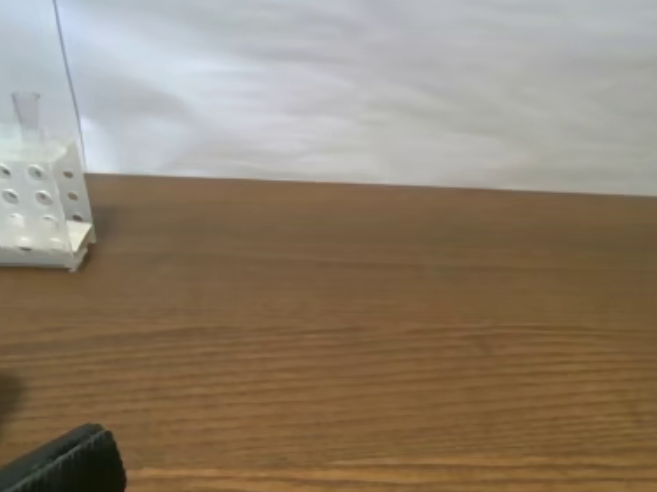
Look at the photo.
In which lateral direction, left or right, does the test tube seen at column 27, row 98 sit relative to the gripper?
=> left
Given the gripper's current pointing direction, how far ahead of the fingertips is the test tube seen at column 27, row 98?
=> 32.8 centimetres
